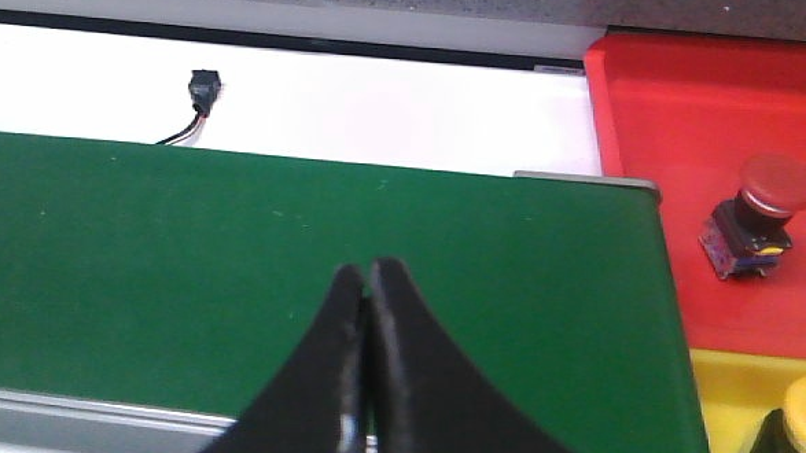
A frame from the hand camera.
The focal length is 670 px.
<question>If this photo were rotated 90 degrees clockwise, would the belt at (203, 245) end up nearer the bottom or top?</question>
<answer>top</answer>
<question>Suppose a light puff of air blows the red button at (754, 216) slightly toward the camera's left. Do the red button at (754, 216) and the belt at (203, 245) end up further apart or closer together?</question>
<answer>closer together</answer>
